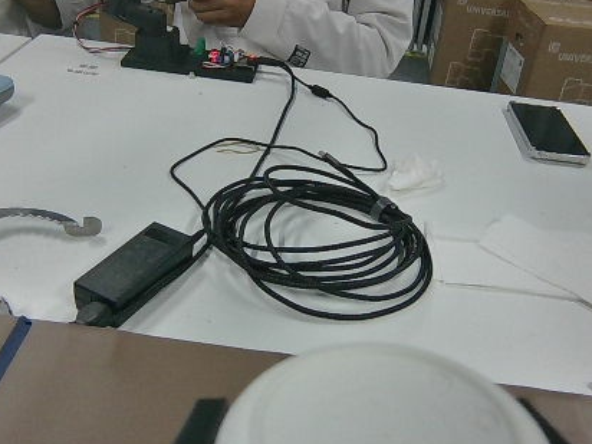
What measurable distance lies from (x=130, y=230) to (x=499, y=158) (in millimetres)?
474

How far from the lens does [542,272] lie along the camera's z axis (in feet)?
2.17

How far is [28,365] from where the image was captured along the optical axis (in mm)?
413

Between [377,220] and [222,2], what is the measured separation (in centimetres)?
58.0

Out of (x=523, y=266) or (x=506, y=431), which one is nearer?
(x=506, y=431)

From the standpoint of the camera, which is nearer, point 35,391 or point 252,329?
point 35,391

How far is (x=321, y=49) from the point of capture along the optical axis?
3.858ft

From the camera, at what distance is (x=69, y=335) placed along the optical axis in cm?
43.5

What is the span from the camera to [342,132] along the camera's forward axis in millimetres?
875

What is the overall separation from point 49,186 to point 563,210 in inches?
22.41

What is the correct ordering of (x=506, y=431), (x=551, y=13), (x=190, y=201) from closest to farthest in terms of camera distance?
(x=506, y=431) < (x=190, y=201) < (x=551, y=13)

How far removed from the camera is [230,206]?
0.68m

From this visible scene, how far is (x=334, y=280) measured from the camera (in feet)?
1.99

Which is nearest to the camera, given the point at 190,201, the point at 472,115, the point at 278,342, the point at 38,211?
the point at 278,342

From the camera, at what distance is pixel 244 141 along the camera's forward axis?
82.8cm

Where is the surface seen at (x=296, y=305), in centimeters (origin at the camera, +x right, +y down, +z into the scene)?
(0.1, 7.2, 58.1)

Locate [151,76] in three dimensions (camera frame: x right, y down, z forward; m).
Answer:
(-0.209, -0.210, 0.962)

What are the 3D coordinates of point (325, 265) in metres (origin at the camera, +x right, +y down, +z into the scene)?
(0.027, 0.039, 0.617)

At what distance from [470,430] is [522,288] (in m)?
0.55

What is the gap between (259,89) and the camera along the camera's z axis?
0.96 meters

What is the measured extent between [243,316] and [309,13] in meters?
0.73

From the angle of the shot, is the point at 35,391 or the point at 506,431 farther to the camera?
the point at 35,391

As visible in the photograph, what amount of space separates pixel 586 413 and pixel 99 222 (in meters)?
0.45
